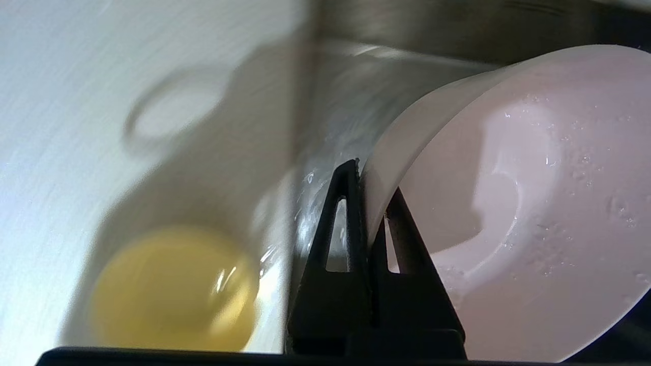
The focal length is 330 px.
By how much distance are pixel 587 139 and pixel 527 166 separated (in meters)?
0.03

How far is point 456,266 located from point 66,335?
0.33 meters

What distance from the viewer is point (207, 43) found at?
0.929 feet

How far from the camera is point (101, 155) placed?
0.28 metres

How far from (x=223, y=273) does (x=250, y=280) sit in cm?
2.8

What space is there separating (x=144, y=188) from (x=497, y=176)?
0.918ft

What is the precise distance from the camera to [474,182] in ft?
0.52

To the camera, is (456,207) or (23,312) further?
(23,312)

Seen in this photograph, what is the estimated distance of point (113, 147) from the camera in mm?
284

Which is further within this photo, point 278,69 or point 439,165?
point 278,69

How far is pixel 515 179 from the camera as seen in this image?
0.520 feet

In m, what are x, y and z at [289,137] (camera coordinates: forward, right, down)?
(0.307, -0.035, -0.045)

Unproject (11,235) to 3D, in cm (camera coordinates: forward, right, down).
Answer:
(27.1, -26.1, 4.1)

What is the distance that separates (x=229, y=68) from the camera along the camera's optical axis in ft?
0.95

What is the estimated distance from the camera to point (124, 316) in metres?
0.28

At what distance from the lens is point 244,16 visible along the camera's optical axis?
28.5cm

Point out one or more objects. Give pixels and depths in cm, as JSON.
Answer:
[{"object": "wet bowl wall", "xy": [508, 203], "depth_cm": 16.2}]
